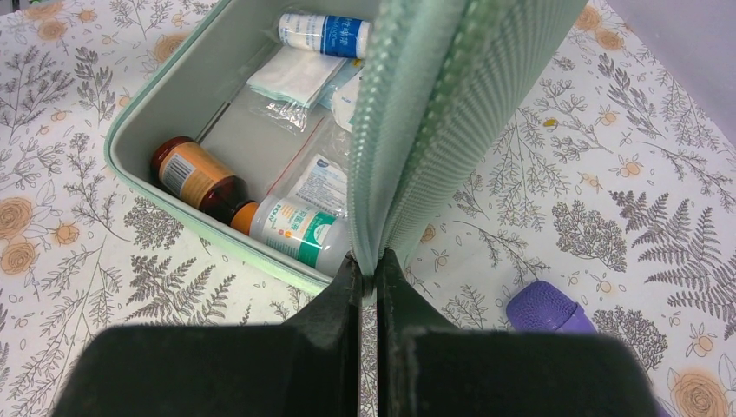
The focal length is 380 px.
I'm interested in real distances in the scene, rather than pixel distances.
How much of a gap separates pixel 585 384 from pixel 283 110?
33.4 centimetres

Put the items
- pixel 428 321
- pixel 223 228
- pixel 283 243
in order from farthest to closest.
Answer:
pixel 283 243 > pixel 223 228 > pixel 428 321

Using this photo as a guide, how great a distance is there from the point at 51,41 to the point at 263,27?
0.248m

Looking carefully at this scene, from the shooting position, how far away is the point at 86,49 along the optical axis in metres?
0.395

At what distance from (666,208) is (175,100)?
43.0 cm

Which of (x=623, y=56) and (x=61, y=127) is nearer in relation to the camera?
(x=61, y=127)

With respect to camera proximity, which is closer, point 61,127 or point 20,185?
point 20,185

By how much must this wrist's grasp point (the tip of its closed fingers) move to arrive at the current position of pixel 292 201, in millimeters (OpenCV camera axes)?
(-59, -26, 133)

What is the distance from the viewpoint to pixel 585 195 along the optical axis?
1.106 ft

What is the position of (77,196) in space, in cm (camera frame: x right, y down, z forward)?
(-26.2, -1.4, 33.1)

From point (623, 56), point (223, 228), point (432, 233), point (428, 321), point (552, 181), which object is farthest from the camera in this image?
point (623, 56)

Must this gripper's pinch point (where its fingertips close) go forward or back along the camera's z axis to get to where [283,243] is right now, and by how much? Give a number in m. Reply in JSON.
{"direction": "forward", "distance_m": 0.116}

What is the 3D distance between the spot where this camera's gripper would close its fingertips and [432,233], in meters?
0.180

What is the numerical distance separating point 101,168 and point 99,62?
131 mm

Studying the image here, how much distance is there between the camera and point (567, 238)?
0.321 metres

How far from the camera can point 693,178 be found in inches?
13.58

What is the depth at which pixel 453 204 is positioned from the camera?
1.089 ft

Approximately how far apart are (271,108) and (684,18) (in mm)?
419

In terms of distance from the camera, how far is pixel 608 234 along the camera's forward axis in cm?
32.3

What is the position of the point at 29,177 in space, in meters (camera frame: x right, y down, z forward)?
(-0.311, -0.032, 0.338)

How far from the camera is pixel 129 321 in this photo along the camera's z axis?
291 mm

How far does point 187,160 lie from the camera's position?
28.6cm

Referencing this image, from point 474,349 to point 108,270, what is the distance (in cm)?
35.7

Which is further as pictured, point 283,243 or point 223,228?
point 283,243

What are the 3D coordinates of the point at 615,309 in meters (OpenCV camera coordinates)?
(0.197, 0.078, 0.299)

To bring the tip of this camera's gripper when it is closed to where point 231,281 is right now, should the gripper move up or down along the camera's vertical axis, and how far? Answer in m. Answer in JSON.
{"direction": "down", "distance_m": 0.038}

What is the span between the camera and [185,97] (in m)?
0.306
